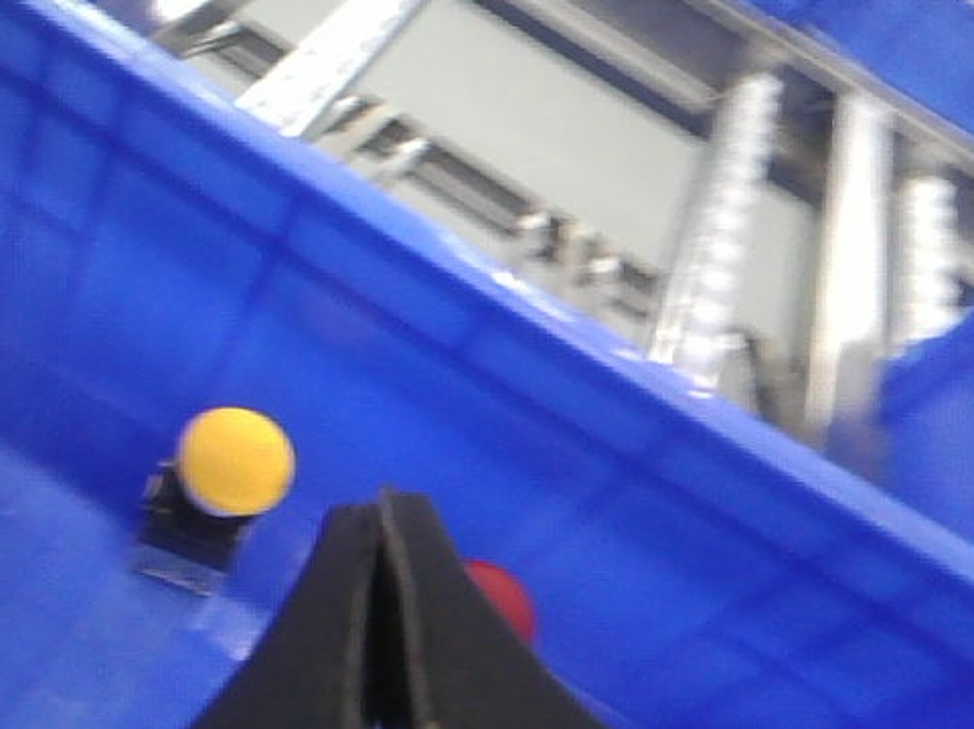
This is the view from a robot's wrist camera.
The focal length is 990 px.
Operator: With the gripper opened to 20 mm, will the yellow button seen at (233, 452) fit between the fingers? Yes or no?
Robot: no
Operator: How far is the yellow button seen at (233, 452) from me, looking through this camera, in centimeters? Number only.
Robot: 32.1
